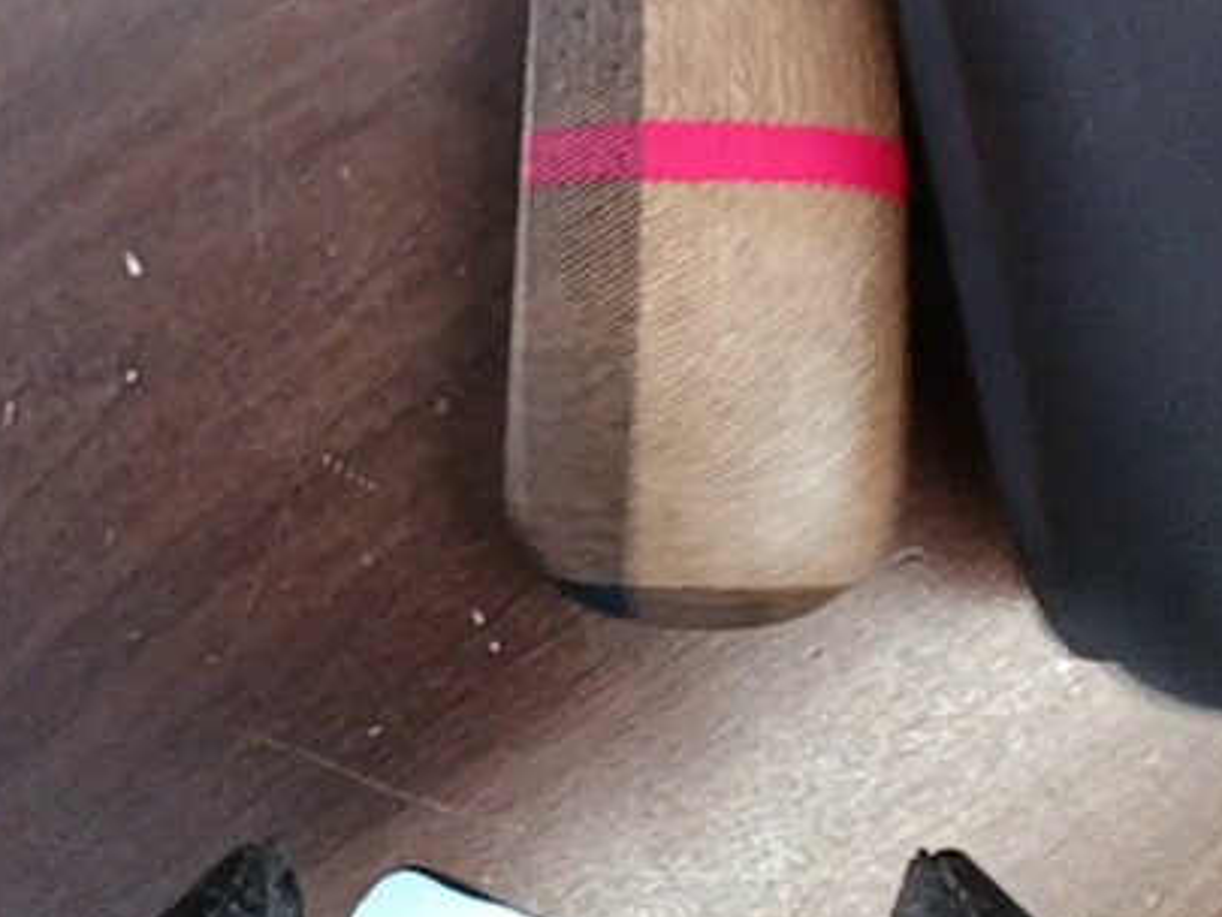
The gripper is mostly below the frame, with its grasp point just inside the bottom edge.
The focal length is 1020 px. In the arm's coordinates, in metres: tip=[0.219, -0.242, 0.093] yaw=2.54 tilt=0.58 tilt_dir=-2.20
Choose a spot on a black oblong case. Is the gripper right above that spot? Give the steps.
Black oblong case: at (1175, 67)
Where the gripper would land: (591, 747)
Error right in the image ≈ 0.068 m
Error up in the image ≈ 0.090 m
Image right, in the arm's axes = (cos(yaw), sin(yaw)) = (cos(2.54), sin(2.54)) = (-0.824, 0.566)
Image up, in the arm's axes = (-sin(yaw), cos(yaw)) = (-0.566, -0.824)
Move = error right · image right + error up · image up = 0.068 · (-0.824, 0.566) + 0.090 · (-0.566, -0.824) = (-0.107, -0.036) m
Goal = tip + move = (0.219, -0.242) + (-0.107, -0.036) = (0.112, -0.278) m
Distance to move = √((-0.107)² + (-0.036)²) = 0.113 m
Lined up (within 0.02 m)? 0.113 ≥ 0.02, so no
